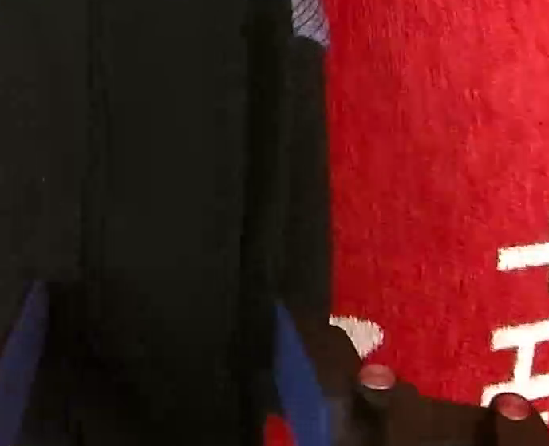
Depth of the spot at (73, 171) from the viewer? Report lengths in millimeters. 138
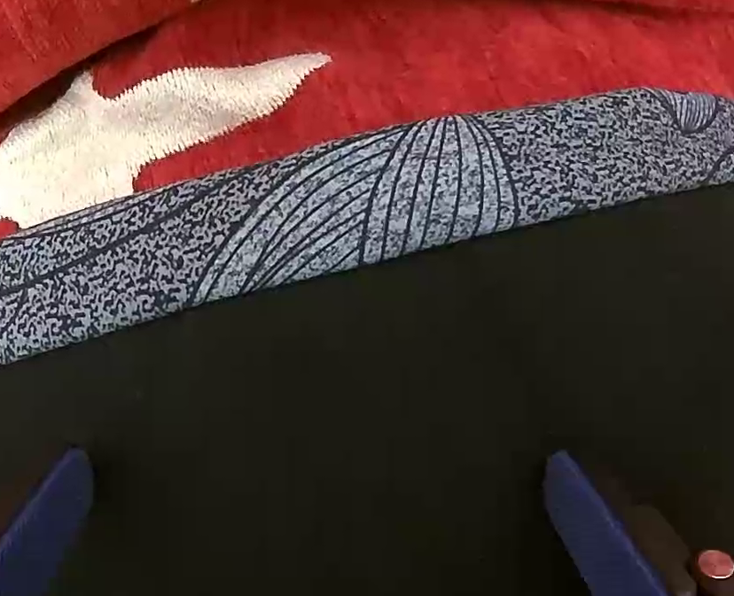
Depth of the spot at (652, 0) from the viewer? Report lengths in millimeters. 163
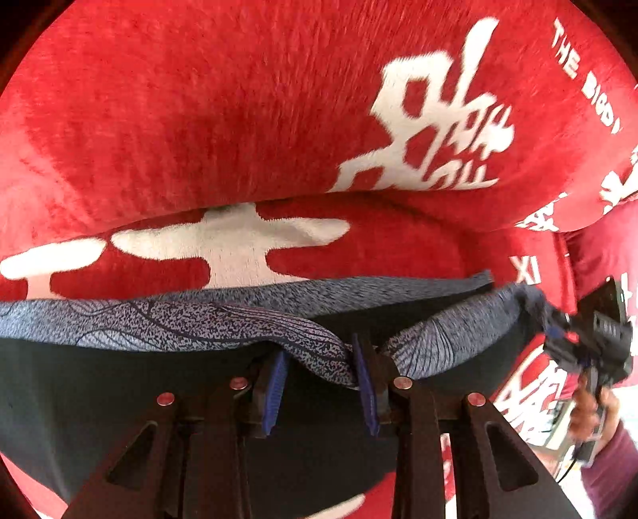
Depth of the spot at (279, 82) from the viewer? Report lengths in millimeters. 80
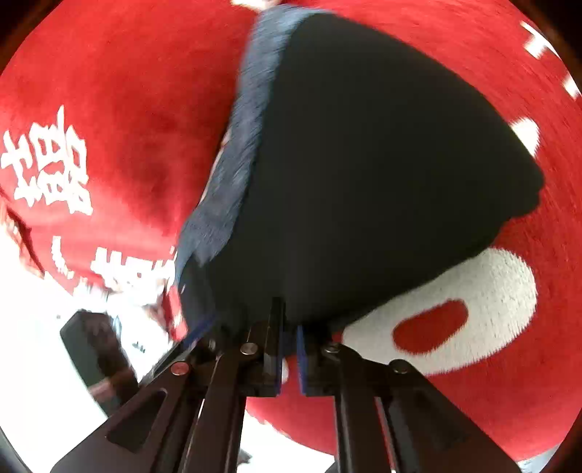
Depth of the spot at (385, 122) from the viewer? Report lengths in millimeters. 85
